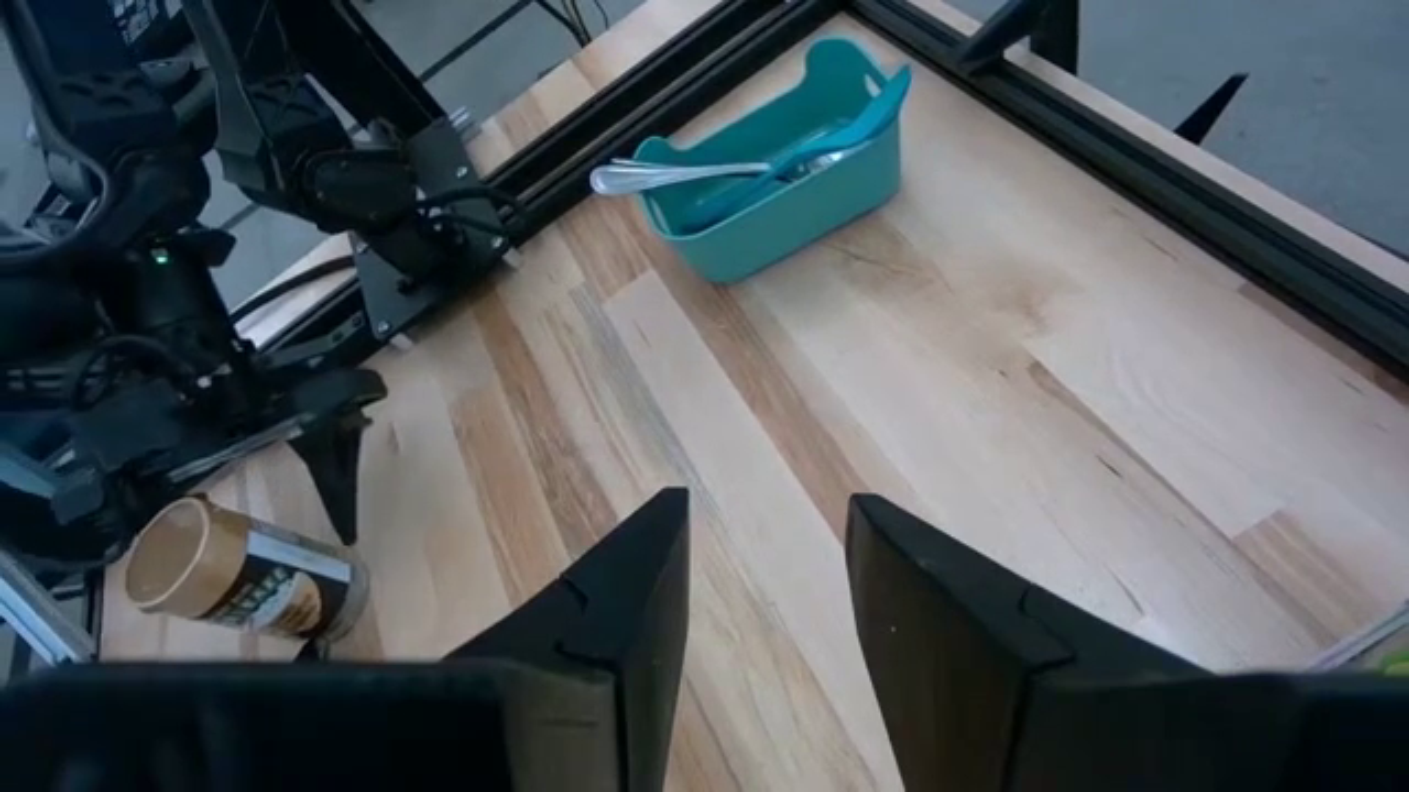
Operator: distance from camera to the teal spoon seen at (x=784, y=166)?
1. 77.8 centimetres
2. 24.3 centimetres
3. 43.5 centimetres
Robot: 3
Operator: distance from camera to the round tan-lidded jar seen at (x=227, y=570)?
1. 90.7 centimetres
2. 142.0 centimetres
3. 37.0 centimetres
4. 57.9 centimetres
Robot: 3
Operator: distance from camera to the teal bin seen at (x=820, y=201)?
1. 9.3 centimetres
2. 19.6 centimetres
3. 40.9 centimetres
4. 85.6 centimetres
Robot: 3
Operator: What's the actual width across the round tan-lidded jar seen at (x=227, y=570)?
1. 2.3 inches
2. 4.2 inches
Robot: 1
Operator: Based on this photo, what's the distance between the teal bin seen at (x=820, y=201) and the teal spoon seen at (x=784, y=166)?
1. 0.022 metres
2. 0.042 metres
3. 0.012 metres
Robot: 2
